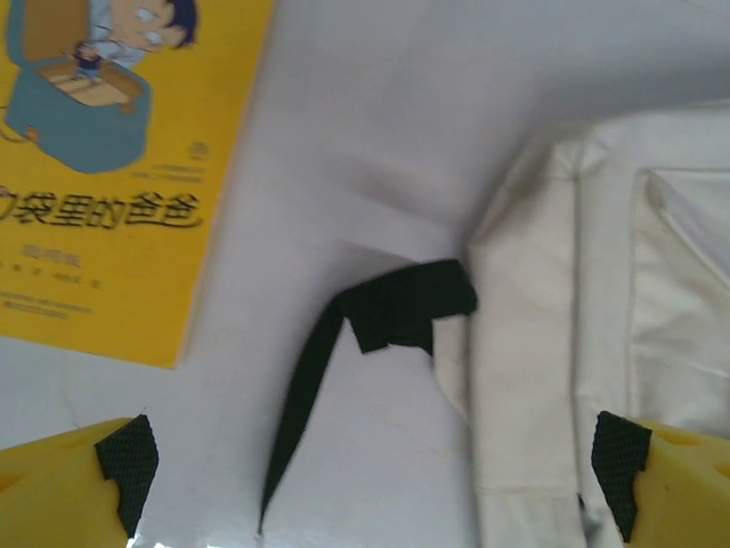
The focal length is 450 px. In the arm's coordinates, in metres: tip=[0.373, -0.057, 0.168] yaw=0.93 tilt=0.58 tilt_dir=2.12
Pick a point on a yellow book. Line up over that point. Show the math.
Yellow book: at (114, 171)
Spot straight below the gripper: (308, 365)
Gap right in the picture ~ -0.092 m
Gap up in the picture ~ 0.093 m
Picture right, in the arm's axes = (cos(yaw), sin(yaw)) = (cos(0.93), sin(0.93)) = (0.598, 0.802)
Picture up, in the arm's axes = (-sin(yaw), cos(yaw)) = (-0.802, 0.598)
Move = gap right * picture right + gap up * picture up = -0.092 * (0.598, 0.802) + 0.093 * (-0.802, 0.598) = (-0.130, -0.018) m
Goal = tip + move = (0.373, -0.057) + (-0.130, -0.018) = (0.243, -0.075) m
Length of the move = sqrt((-0.130)**2 + (-0.018)**2) = 0.131 m
Lined up already (within 0.02 m)? 0.131 >= 0.02, so no
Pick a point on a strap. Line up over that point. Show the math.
Strap: at (382, 308)
Spot straight below the gripper: (308, 365)
Gap right in the picture ~ 0.025 m
Gap up in the picture ~ 0.028 m
Picture right, in the arm's axes = (cos(yaw), sin(yaw)) = (cos(0.93), sin(0.93)) = (0.598, 0.802)
Picture up, in the arm's axes = (-sin(yaw), cos(yaw)) = (-0.802, 0.598)
Move = gap right * picture right + gap up * picture up = 0.025 * (0.598, 0.802) + 0.028 * (-0.802, 0.598) = (-0.008, 0.037) m
Goal = tip + move = (0.373, -0.057) + (-0.008, 0.037) = (0.365, -0.020) m
Length of the move = sqrt((-0.008)**2 + 0.037**2) = 0.038 m
Lined up already (within 0.02 m)? 0.038 >= 0.02, so no
